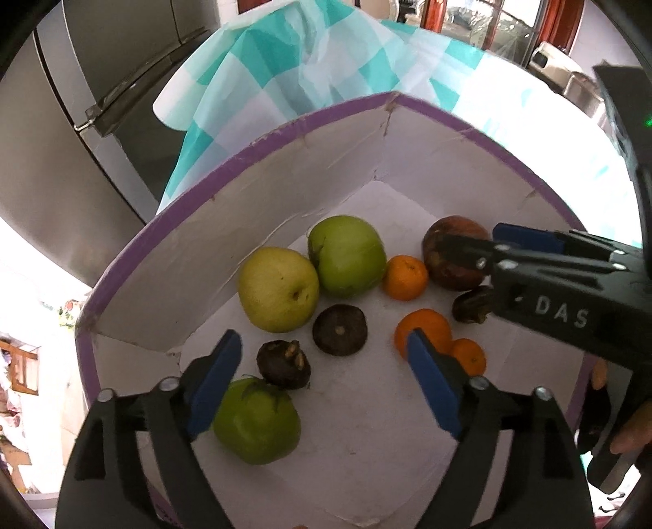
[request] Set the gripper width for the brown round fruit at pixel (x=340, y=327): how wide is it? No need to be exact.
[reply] Approximately 41 millimetres.
